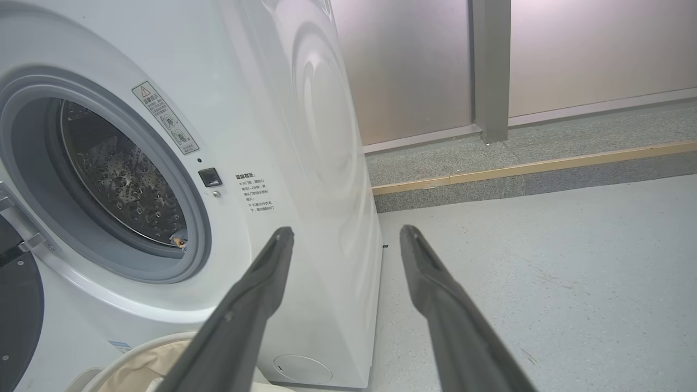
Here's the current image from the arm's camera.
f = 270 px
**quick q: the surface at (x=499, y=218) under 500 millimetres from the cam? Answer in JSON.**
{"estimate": false}

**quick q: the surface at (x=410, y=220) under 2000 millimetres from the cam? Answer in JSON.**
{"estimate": true}

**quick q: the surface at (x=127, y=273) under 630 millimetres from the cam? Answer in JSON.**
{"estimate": true}

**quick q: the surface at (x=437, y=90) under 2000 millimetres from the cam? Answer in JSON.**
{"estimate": true}

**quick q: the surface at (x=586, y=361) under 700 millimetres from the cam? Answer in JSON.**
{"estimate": true}

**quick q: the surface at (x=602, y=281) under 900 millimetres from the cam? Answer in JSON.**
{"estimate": true}

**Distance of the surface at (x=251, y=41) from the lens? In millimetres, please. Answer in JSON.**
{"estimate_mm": 246}

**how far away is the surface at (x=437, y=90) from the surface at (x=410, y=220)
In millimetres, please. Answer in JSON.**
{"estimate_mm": 538}

